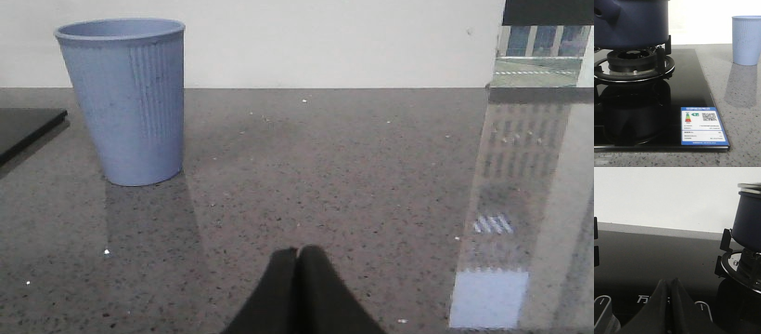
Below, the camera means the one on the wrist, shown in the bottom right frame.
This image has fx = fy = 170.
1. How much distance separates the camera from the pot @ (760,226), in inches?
10.1 inches
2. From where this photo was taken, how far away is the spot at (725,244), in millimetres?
386 millimetres
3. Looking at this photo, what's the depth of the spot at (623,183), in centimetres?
49.9 centimetres
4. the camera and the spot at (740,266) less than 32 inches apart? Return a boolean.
True
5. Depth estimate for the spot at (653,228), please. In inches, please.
21.4 inches
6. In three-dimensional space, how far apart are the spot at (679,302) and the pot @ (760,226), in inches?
8.7 inches
